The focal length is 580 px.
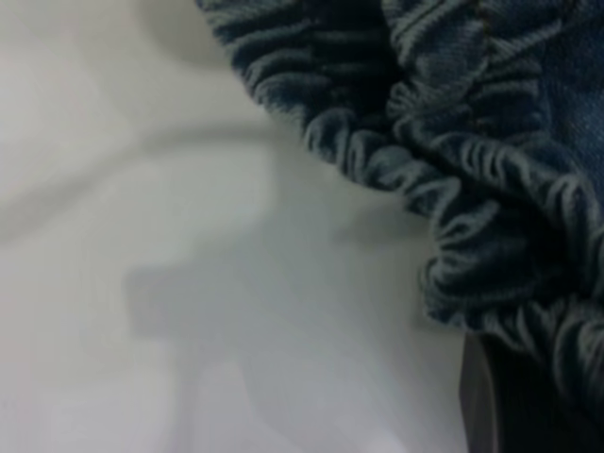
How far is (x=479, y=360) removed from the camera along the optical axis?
115mm

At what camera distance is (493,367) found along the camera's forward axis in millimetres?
106

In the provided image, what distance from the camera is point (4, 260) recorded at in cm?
13.9

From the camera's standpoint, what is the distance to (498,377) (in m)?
0.103
